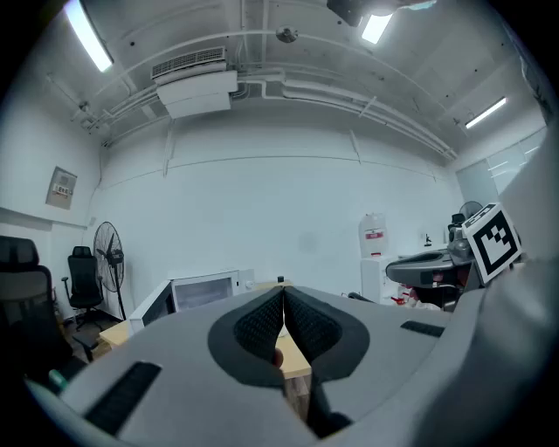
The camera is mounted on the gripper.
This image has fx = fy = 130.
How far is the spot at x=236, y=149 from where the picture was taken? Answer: 143.0 cm
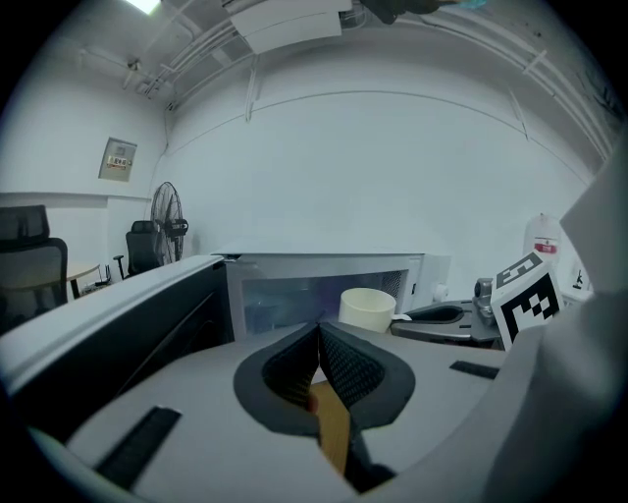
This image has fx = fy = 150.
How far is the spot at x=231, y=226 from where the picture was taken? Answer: 109.6 cm
